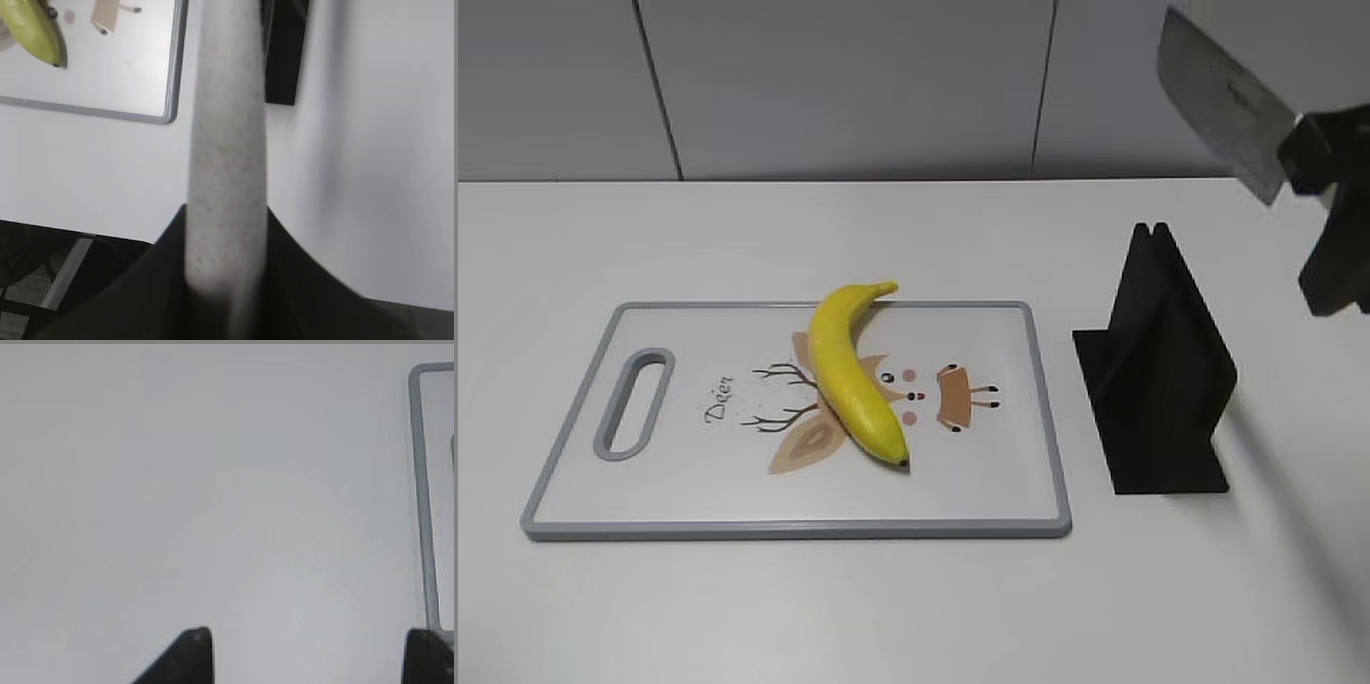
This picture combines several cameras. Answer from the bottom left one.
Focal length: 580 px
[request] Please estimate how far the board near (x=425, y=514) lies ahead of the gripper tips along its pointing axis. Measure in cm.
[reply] 30 centimeters.
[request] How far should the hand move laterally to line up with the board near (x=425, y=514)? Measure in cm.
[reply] 9 centimeters to the right.
